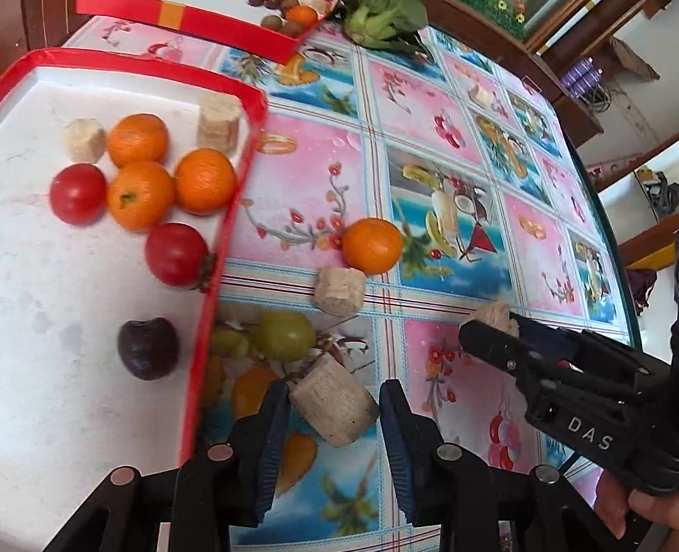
1. How much is the distance from the beige cylindrical chunk @ (x=333, y=408) to the orange mandarin @ (x=373, y=244)?
0.099 metres.
2. distance camera the orange mandarin @ (x=373, y=244)
0.182 metres.
3. Checking: how far is the beige cylindrical chunk @ (x=333, y=408) from my camera right now?
0.108 metres.
4. Guess how far the green grape @ (x=285, y=335) is from the lens.
0.151 metres.
5. Tell me if the point at (x=268, y=450) is nearer to the camera than 0.2 metres. True or false?
True.
6. I need to know if the point at (x=458, y=397) is closer than 0.35 metres to the camera. True or false?
True.
7. If you measured from the camera, would the point at (x=530, y=241) or the point at (x=161, y=250) be closer?
The point at (x=161, y=250).
8. camera to the point at (x=91, y=448) distance pls
0.104 metres.
